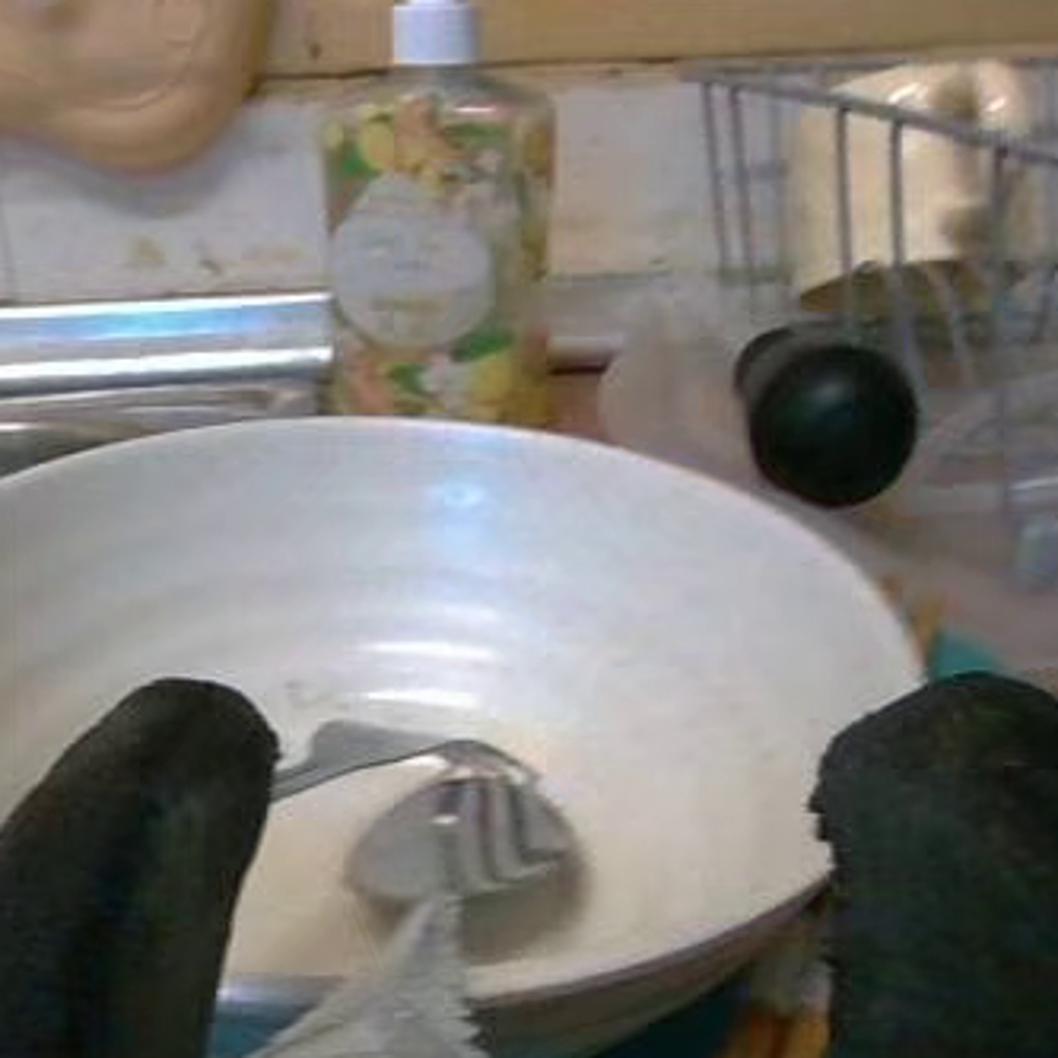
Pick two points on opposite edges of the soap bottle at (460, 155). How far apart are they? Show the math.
Real size ≈ 7.7 cm
Edge pixels: (325, 155), (551, 155)
Size in pixels = 551 - 325 = 226 px
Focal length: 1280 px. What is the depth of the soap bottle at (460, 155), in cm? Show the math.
Depth = focal length * real size / size in pixels = 1280 * 7.7 / 226 = 43.6 cm
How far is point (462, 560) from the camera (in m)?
0.25
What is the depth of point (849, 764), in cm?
9.4
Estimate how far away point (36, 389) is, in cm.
53.7
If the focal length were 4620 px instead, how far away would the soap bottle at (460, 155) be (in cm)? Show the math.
Depth = focal length * real size / size in pixels = 4620 * 7.7 / 226 = 157.4 cm
